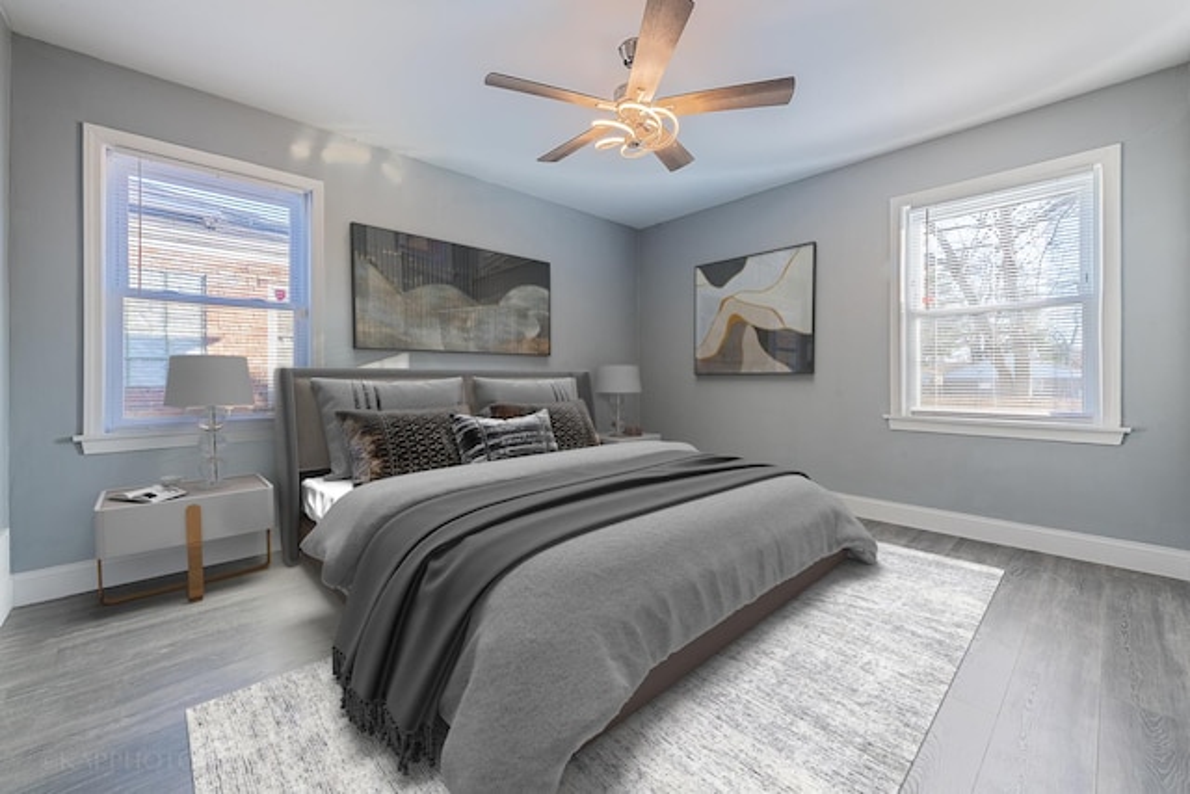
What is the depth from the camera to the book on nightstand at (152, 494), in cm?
238.7
